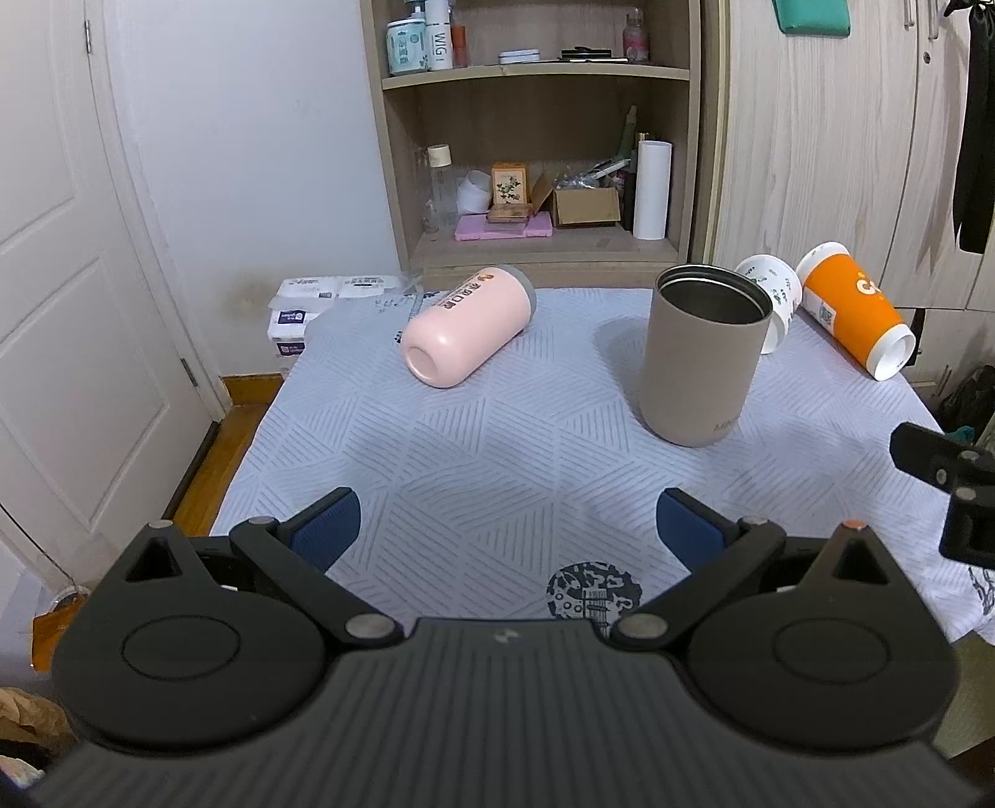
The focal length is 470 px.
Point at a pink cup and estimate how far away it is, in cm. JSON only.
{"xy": [464, 329], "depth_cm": 33.4}
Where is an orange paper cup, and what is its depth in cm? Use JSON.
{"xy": [847, 304], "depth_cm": 34.2}
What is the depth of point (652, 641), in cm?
5.6
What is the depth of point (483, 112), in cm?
81.8
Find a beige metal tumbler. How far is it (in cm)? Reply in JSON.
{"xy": [699, 363], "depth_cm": 24.7}
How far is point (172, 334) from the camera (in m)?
1.131
